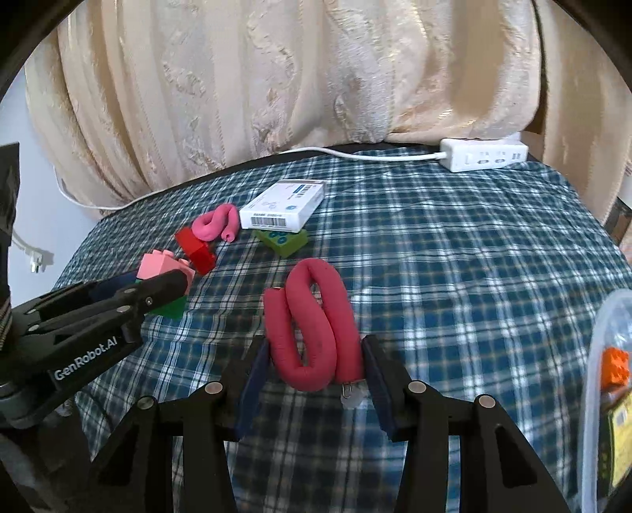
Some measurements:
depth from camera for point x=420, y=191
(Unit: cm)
26.3
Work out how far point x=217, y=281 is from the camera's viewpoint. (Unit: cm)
22.4
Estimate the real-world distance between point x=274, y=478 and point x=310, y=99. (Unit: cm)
44.1
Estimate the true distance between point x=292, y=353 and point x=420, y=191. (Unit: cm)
24.7
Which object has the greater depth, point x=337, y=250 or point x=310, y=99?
point x=310, y=99
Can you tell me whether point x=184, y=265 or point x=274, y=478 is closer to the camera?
point x=274, y=478
